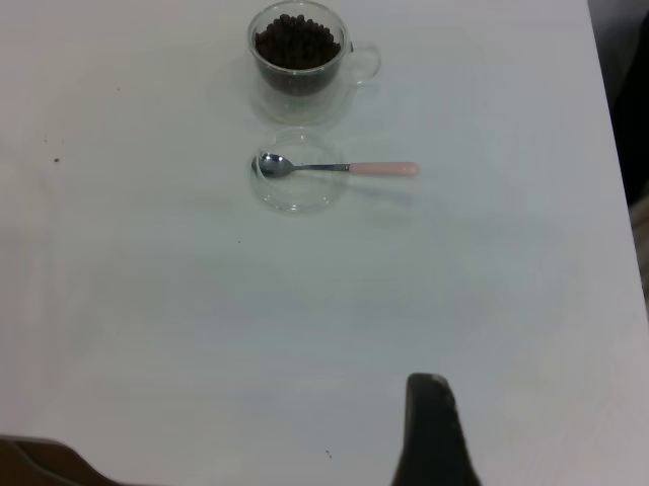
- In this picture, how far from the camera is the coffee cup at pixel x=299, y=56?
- Depth: 53.0 cm.
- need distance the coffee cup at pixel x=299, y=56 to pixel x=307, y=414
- Roughly 29.7 cm in a straight line.
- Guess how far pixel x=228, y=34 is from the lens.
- The depth is 63.2 cm.
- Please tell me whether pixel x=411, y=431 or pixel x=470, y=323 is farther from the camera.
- Probably pixel x=470, y=323.
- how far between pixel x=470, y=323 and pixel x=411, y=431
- Around 40.5 cm, point to point.
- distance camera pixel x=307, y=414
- About 45.3 cm.
